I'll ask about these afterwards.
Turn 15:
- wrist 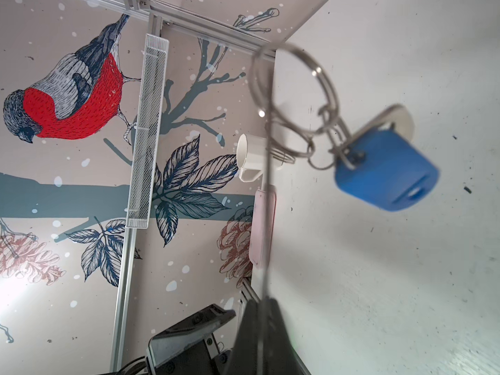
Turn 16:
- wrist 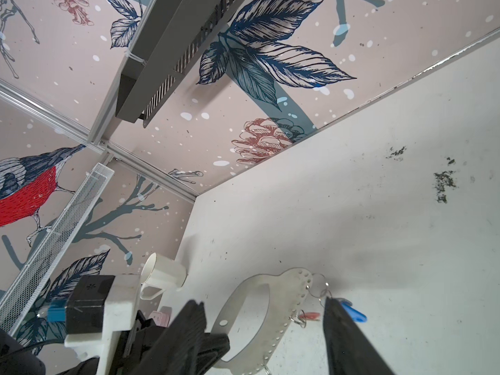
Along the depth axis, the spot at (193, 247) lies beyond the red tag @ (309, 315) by 0.44m.
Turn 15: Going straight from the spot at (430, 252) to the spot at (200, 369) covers 0.27m.
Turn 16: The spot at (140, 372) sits 0.06m from the camera.
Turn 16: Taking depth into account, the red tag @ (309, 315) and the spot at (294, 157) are 0.35m apart.
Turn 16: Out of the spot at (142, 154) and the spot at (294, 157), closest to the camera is the spot at (294, 157).
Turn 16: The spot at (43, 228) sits 0.73m from the camera.
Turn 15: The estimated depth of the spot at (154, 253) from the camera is 0.73m.
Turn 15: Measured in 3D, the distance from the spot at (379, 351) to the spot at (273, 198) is 0.40m.
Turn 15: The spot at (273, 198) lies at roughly 0.65m from the camera.
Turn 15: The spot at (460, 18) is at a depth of 0.24m.
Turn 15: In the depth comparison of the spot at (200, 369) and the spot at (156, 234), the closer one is the spot at (200, 369).
